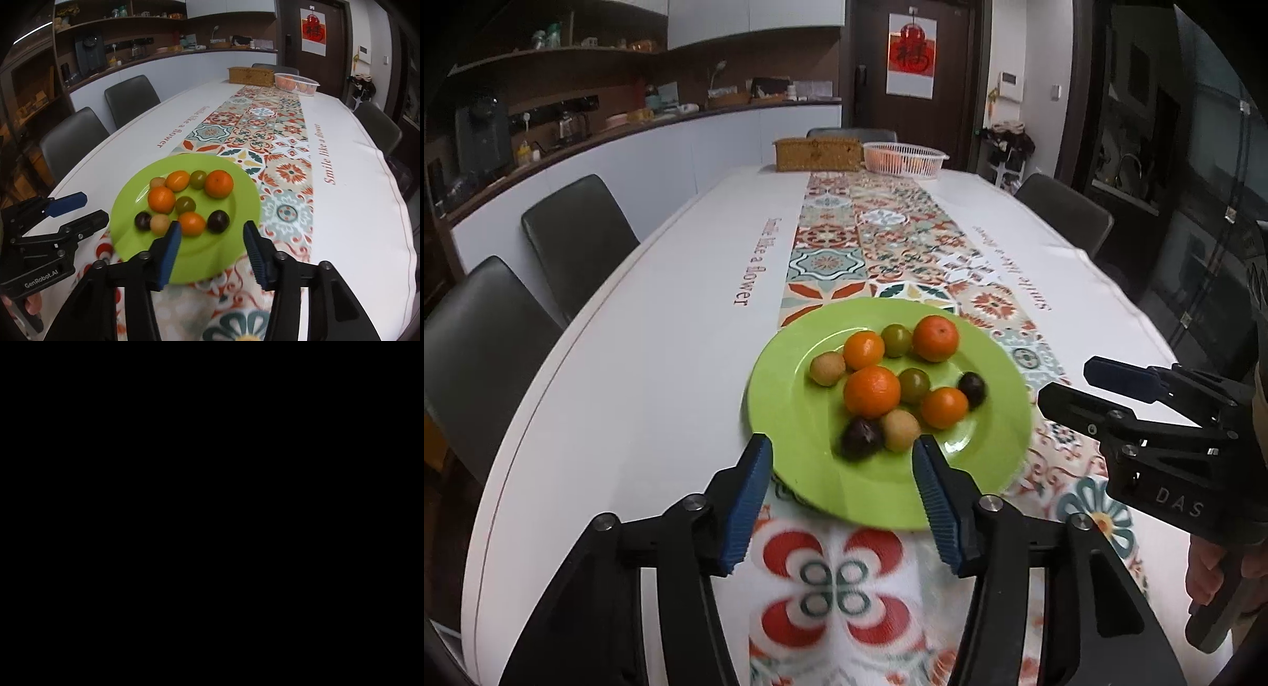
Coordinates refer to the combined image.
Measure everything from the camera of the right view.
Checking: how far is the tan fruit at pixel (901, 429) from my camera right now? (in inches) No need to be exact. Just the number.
8
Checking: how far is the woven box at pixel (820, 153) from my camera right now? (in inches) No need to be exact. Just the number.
32
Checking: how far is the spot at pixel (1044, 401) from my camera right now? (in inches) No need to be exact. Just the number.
6
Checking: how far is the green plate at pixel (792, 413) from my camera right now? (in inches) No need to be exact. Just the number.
9
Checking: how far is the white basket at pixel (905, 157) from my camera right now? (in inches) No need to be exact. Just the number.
30
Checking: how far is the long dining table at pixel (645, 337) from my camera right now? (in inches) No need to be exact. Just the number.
12
